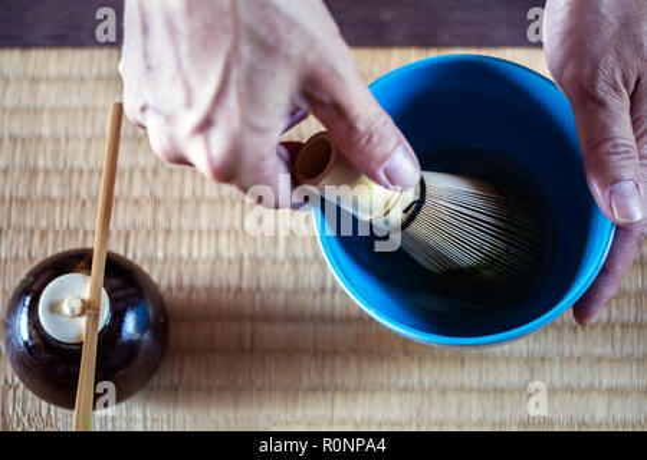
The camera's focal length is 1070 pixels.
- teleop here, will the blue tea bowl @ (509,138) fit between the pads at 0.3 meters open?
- Yes.
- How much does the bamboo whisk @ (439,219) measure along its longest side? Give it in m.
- Best guess, 0.114 meters.
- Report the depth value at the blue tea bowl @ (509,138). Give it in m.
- 0.471 meters or so.
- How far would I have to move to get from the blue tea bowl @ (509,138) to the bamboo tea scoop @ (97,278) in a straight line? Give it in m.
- The distance is about 0.188 meters.
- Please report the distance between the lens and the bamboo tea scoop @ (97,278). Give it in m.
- It's about 0.426 meters away.
